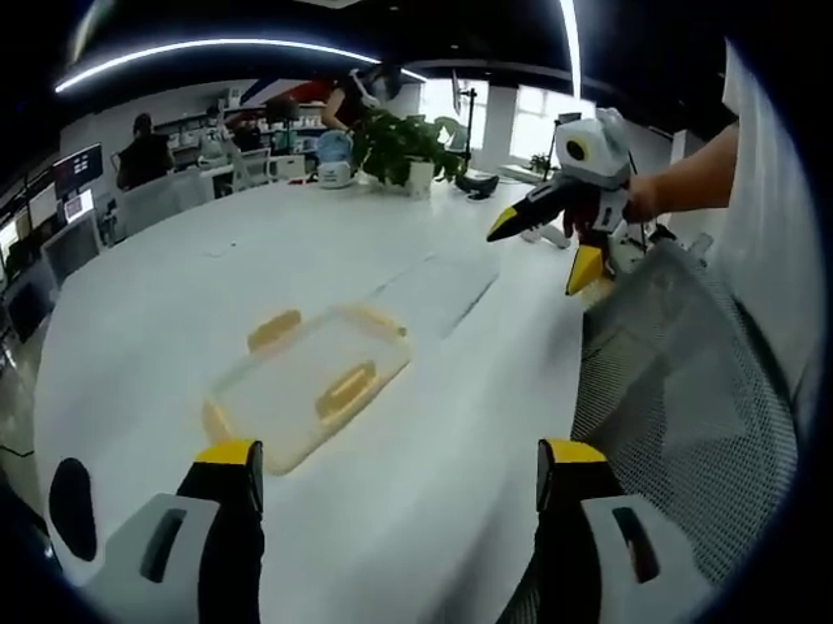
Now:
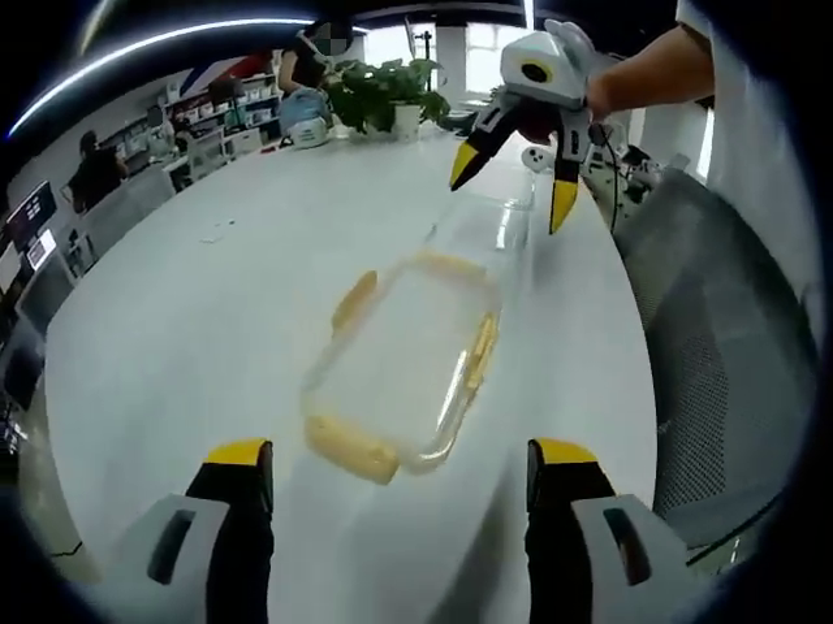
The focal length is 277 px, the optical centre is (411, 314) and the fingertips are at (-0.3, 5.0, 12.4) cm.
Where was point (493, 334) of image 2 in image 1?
[373, 384]
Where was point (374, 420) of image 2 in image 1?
[252, 428]
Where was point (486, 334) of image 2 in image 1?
[354, 381]
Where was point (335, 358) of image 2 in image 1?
[243, 373]
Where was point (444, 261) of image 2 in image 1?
[370, 316]
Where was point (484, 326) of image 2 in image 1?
[355, 374]
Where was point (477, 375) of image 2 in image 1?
[339, 415]
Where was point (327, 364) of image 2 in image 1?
[236, 376]
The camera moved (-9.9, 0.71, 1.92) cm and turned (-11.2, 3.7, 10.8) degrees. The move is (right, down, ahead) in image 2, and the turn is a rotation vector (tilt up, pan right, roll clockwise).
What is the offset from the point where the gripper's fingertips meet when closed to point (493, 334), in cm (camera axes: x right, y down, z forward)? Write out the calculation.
In image 1: (373, 384)
Lens distortion: small
Without the rotation = (373, 384) rotated by (11.2, -3.7, -10.8) degrees = (365, 336)
Disparity in x = 365 - 493 = -128 px
Pixels from centre = 365 - 411 = -46 px
Depth = (focal length * move right - pixels from centre * move ahead) / disparity = (277 * (-9.9) - (-46) * 1.92) / (-128) = (-2742.3 - (-88.32)) / (-128) = -2653.98 / (-128) = 20.7 cm
Right of the camera ~ 6.4 cm
Down from the camera ~ 1.5 cm
Offset = (right, down, depth) - fingertips = (6.4, 1.5, 20.7) - (-0.3, 5.0, 12.4) = (6.7, -3.5, 8.3) cm
Between the fingers? no
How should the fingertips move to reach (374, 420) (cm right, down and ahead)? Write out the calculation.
In image 1: (252, 428)
Lens distortion: too large to triangulate
Estimated depth ~ 16.8 cm
Right of the camera ~ -2.4 cm
Down from the camera ~ 6.8 cm
Offset = (right, down, depth) - fingertips = (-2.4, 6.8, 16.8) - (-0.3, 5.0, 12.4) = (-2.1, 1.8, 4.4) cm
Between the fingers? no
